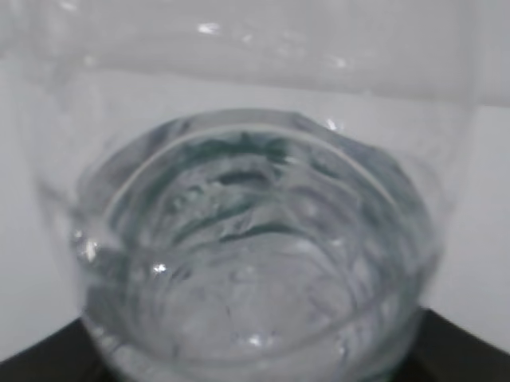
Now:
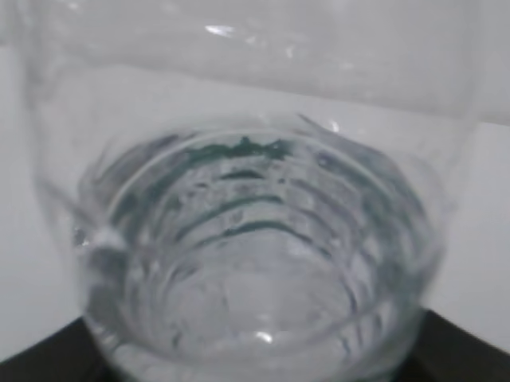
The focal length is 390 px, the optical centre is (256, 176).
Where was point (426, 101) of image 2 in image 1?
[378, 78]
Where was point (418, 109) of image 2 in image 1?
[371, 87]
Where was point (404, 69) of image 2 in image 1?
[352, 44]
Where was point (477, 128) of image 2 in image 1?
[434, 103]
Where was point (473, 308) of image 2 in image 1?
[458, 314]
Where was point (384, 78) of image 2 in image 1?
[331, 55]
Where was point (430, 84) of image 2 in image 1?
[381, 59]
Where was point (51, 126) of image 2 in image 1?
out of view
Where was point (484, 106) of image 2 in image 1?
[438, 79]
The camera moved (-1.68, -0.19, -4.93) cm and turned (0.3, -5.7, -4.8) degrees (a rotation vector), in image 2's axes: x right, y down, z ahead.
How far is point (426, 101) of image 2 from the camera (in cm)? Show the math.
In image 1: (378, 78)
Lens distortion: small
Corrected for the turn = (378, 78) rotated by (-0.3, 5.7, 4.8) degrees = (430, 89)
Disparity in y = 89 - 101 = -12 px
Pixels from centre = 89 - 176 = -87 px
Depth = (focal length × move down - pixels from centre × move ahead) / disparity = (390 × (-0.19) - (-87) × (-4.93)) / (-12) = (-74.1 - 428.91) / (-12) = -503.01 / (-12) = 41.9 cm
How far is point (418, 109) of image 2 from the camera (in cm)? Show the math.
In image 1: (371, 87)
Lens distortion: small
Corrected for the turn = (371, 87) rotated by (-0.3, 5.7, 4.8) degrees = (422, 98)
Disparity in y = 98 - 109 = -11 px
Pixels from centre = 98 - 176 = -78 px
Depth = (focal length × move down - pixels from centre × move ahead) / disparity = (390 × (-0.19) - (-78) × (-4.93)) / (-11) = (-74.1 - 384.54) / (-11) = -458.64 / (-11) = 41.7 cm
